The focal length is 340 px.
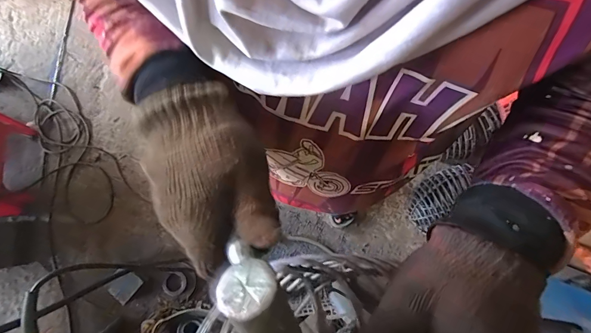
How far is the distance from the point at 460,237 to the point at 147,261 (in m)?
1.255

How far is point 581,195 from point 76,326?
57.98 inches

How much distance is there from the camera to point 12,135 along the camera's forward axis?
3.963 ft

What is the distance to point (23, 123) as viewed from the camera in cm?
126.3

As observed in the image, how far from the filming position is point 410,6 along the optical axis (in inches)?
6.38

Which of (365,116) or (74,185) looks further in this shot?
(74,185)

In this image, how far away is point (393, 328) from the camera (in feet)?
0.627

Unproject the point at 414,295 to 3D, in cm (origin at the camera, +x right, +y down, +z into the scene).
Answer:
(6.8, 7.3, 20.2)

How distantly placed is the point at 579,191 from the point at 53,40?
5.714 feet

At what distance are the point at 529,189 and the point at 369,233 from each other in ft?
3.661

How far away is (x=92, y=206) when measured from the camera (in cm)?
127.0

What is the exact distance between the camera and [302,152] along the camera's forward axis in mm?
309

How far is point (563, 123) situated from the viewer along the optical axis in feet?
0.875

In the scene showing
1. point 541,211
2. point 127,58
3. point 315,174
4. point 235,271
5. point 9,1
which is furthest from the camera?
point 9,1

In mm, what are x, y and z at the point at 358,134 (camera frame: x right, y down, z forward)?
(51, -27, 283)

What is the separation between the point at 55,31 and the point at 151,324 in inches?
48.94

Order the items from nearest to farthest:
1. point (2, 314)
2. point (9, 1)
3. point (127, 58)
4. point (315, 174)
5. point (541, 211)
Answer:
point (541, 211) < point (127, 58) < point (315, 174) < point (2, 314) < point (9, 1)

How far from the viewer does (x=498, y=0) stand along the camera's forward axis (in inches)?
6.08

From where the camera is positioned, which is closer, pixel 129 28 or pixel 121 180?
pixel 129 28

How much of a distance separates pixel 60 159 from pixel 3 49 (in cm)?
53.7

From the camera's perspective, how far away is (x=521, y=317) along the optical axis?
20.3 centimetres

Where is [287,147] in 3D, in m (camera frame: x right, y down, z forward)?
(-0.008, -0.017, 0.308)
